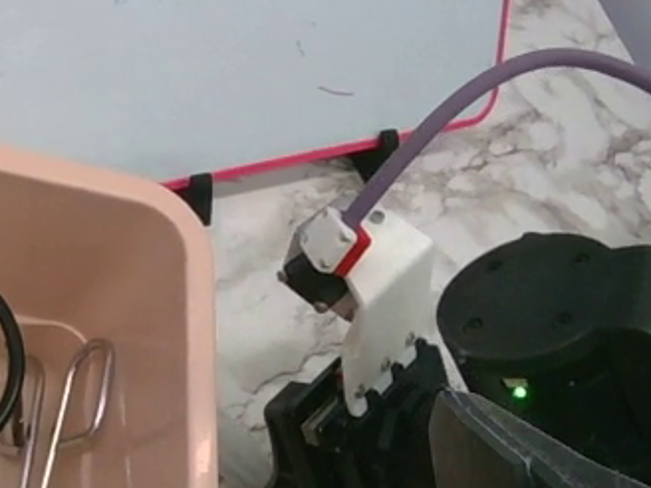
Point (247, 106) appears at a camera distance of fifty centimetres.
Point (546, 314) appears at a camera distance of twenty-six centimetres.
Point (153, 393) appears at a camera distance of thirty-two centimetres.
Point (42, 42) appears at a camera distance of forty-one centimetres.
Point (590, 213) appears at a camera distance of seventy-two centimetres.
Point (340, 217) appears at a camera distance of thirty-four centimetres.
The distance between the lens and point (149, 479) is thirty-one centimetres.
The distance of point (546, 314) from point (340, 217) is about eleven centimetres.
